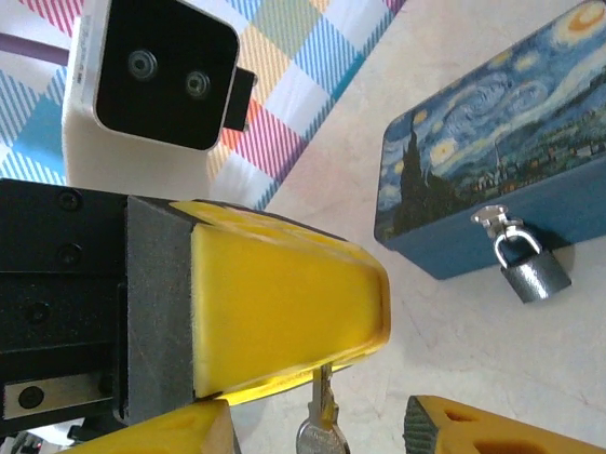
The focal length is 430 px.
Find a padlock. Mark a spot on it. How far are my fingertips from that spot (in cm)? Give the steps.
Where the fingertips would meet: pixel (319, 421), depth ≈ 9.3 cm
Padlock: pixel (537, 278), depth ≈ 26.5 cm
Ahead = object depth - fingertip depth = 26.5 - 9.3 = 17.2 cm
Right of the fingertips ≈ 14.0 cm
Down from the fingertips ≈ -2.4 cm
Straight-line distance = sqrt(ahead^2 + right^2 + down^2) = sqrt(17.2^2 + 14.0^2 + (-2.4)^2) = 22.3 cm
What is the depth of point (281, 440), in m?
0.408
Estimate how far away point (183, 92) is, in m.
0.138
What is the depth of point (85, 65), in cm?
12.7
